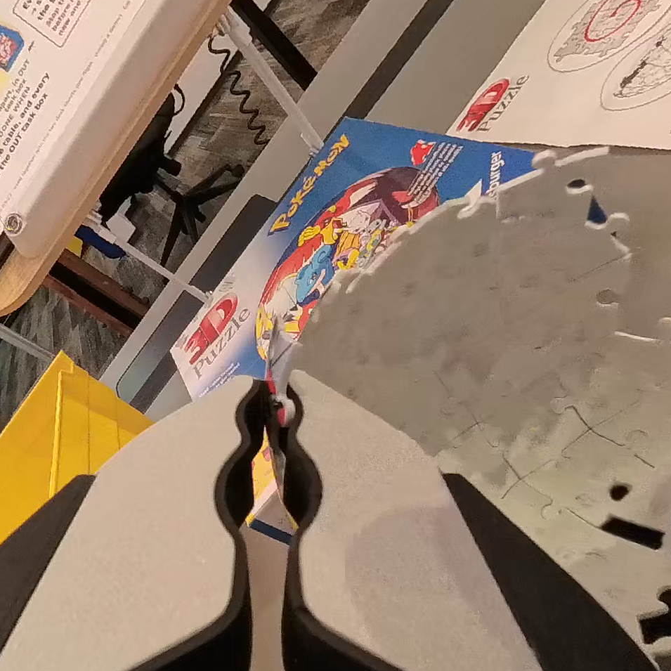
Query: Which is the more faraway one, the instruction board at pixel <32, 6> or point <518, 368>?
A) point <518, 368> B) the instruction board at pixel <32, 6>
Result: B)
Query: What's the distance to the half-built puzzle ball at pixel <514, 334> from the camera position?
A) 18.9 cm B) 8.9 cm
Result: A)
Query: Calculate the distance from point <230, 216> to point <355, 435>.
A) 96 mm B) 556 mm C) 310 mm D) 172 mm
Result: B)
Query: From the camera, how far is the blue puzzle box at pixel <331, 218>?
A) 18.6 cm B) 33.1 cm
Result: B)
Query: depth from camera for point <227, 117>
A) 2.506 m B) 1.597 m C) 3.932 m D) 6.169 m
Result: C)
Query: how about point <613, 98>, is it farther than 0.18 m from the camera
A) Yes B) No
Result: A)
